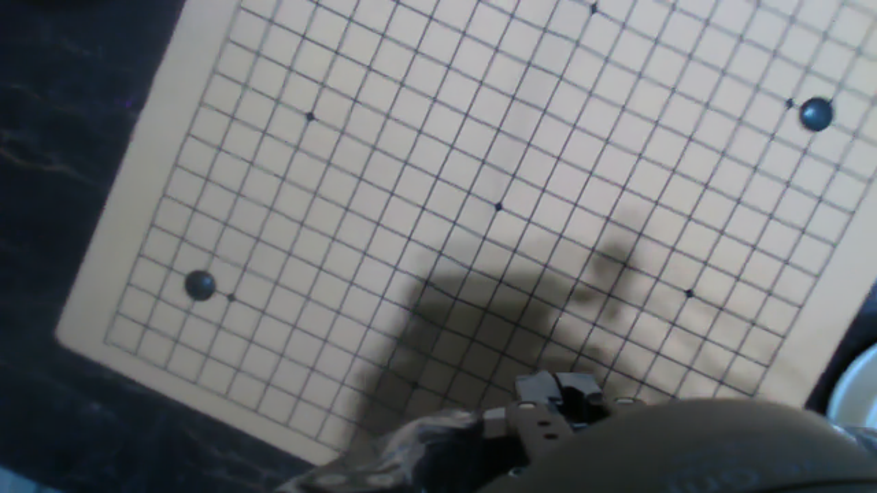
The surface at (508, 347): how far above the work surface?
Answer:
0.0cm.
